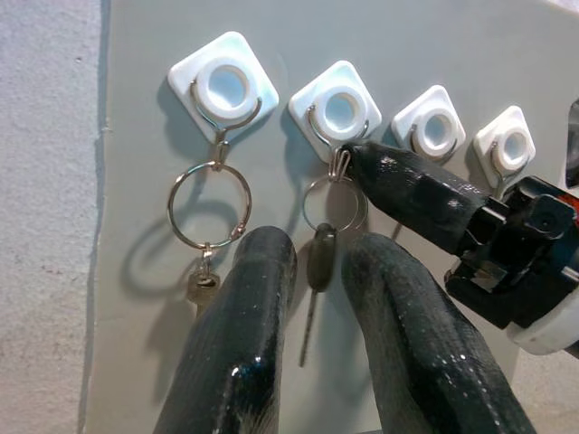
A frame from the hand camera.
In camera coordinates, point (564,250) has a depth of 5.1 inches.
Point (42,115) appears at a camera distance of 5.9 inches.
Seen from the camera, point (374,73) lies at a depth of 7.5 inches.
